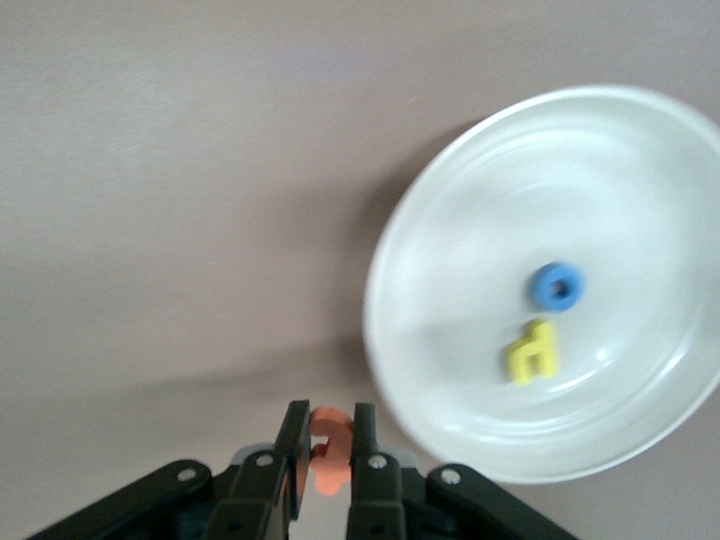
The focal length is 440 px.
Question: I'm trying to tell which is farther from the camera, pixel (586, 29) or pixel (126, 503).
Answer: pixel (586, 29)

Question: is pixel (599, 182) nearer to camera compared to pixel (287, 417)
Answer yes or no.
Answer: no

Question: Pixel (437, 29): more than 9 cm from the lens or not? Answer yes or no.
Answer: yes

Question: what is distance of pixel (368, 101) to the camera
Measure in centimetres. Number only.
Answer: 20.2

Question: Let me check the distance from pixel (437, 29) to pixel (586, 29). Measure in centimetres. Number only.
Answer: 7.2

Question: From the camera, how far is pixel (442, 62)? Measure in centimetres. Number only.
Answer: 20.1

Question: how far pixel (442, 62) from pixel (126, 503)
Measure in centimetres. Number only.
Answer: 20.3

